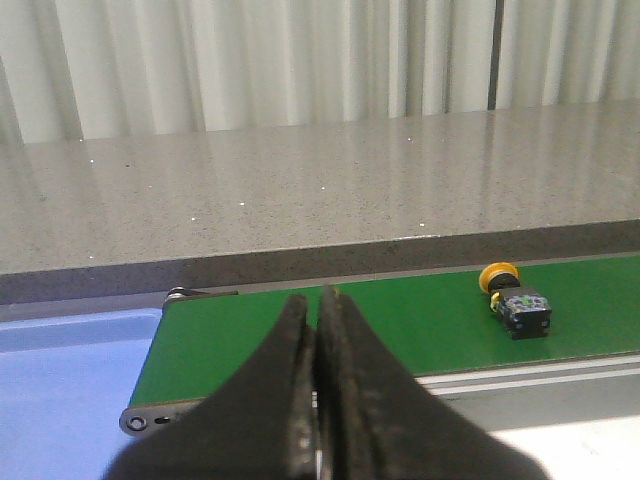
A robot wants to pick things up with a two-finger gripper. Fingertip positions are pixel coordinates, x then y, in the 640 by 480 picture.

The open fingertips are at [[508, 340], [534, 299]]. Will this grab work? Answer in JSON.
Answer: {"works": true}

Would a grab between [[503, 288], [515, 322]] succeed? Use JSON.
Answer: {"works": false, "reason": "too_narrow"}

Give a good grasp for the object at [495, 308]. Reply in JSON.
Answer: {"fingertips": [[475, 319], [557, 307]]}

